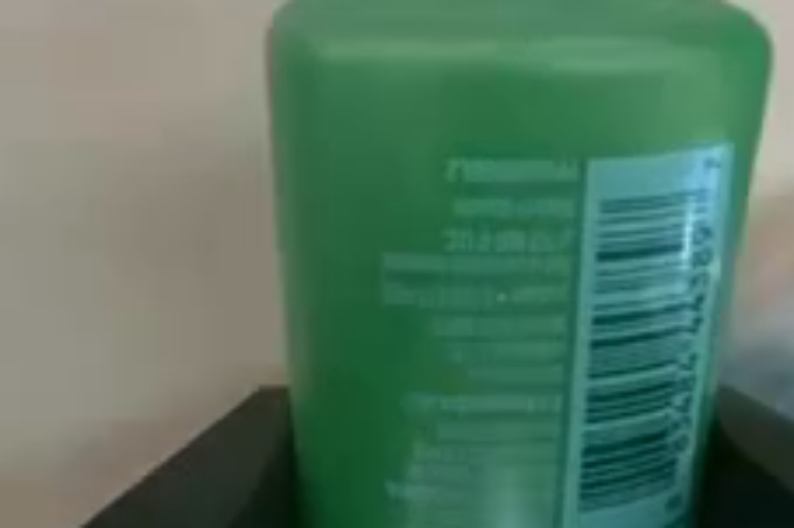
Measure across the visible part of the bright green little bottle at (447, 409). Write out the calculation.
True size ≈ 3.2 cm
Edge pixels: (292, 409), (711, 409)
Size in pixels = 711 - 292 = 419 px
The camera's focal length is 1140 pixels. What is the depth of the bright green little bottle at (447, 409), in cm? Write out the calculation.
Distance from the camera = focal length · true size / size in pixels = 1140 · 3.2 / 419 = 8.7 cm
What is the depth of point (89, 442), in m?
0.154
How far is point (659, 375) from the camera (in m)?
0.083
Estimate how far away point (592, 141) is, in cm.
7.5
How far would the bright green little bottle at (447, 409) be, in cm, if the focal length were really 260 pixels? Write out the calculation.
Distance from the camera = focal length · true size / size in pixels = 260 · 3.2 / 419 = 2.0 cm
